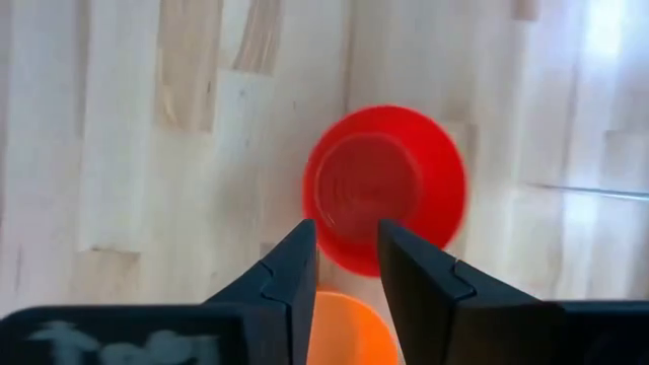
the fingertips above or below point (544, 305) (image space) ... above
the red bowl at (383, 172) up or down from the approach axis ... down
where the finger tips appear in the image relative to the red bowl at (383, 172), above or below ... below
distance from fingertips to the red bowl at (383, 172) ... 162 millimeters
